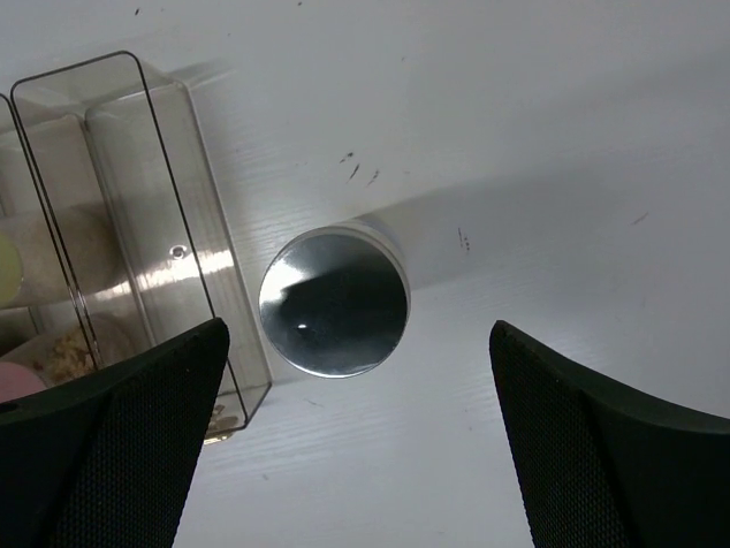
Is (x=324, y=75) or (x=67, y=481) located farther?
(x=324, y=75)

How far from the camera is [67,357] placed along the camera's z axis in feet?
1.076

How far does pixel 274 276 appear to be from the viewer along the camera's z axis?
0.562ft

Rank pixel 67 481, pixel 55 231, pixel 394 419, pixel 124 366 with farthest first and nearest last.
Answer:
pixel 394 419 → pixel 55 231 → pixel 124 366 → pixel 67 481

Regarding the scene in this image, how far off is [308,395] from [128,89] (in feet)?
0.810

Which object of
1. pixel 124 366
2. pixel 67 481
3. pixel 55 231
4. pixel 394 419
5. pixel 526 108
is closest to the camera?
pixel 67 481

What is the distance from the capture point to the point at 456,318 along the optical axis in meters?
0.321

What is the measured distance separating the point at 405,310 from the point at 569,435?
9.0 centimetres

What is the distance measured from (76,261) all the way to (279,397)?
0.535 feet

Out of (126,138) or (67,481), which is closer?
(67,481)

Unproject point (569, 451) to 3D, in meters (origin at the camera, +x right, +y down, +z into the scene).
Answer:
(0.039, 0.034, 0.086)

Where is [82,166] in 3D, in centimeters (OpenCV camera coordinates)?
(-20.0, -7.6, 32.0)

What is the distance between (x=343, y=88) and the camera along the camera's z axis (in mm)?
302

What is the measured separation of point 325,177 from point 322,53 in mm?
82

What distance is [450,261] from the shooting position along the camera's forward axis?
12.41 inches

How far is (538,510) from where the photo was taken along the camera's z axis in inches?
4.05

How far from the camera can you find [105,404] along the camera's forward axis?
0.085 metres

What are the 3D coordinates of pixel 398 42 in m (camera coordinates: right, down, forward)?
(0.023, -0.154, 0.297)

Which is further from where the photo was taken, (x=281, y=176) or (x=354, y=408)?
(x=354, y=408)

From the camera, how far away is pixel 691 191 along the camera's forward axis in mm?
299

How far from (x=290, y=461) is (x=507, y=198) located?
25.0 centimetres

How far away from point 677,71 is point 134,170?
37.5 centimetres

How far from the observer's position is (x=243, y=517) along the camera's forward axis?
1.160ft
